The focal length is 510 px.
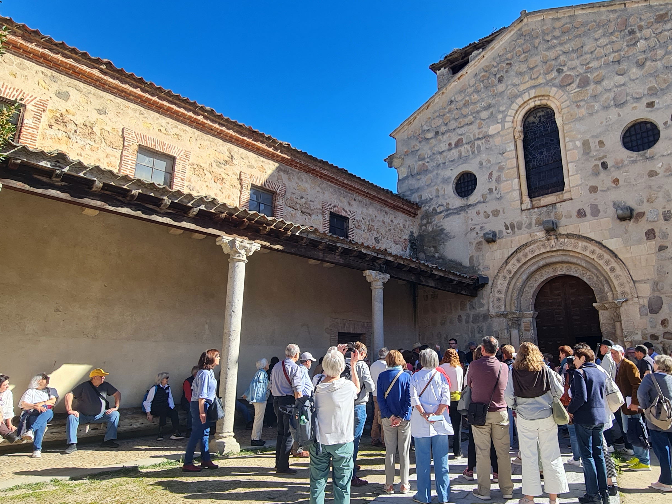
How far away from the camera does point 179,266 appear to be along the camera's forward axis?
32.6 feet

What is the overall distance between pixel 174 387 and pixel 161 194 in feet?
13.5

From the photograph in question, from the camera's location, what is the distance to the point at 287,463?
5997 mm

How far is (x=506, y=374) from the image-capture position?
187 inches

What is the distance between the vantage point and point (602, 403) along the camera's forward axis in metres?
4.51

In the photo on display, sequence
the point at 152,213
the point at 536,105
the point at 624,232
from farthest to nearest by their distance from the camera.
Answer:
1. the point at 536,105
2. the point at 624,232
3. the point at 152,213

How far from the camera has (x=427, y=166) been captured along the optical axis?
1419 centimetres

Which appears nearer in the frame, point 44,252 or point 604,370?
point 604,370

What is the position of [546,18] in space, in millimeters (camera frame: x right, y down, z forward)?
(5285, -5854, 12205)

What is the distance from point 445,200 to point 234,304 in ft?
25.2

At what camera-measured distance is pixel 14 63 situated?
861cm

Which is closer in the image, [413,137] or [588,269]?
[588,269]

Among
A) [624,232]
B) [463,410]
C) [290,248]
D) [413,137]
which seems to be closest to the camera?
[463,410]

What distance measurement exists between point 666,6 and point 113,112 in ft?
38.5

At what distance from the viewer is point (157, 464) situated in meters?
6.60

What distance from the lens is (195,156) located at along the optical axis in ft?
35.2

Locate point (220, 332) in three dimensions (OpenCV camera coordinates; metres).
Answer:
(-2.25, 1.60, 10.29)

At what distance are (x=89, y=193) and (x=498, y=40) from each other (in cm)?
1075

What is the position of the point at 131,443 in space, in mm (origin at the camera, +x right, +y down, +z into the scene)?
(-3134, 2972, 8210)

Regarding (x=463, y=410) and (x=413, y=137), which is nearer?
(x=463, y=410)

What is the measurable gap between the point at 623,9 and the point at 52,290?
1296 centimetres

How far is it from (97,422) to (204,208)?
375cm

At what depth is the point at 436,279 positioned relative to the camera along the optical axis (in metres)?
11.4
